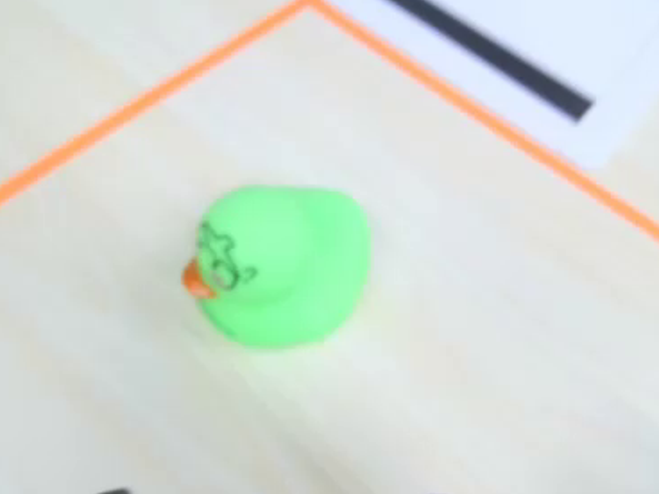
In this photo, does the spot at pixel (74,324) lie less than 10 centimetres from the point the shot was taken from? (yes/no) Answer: No
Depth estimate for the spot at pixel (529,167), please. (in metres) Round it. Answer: 0.26 metres
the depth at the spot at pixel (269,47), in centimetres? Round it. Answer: 29 centimetres
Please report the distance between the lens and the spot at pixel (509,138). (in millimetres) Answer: 265 millimetres
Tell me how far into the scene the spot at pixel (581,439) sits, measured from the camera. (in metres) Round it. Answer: 0.19 metres
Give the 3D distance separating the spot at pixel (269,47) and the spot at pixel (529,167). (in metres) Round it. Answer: 0.12 metres
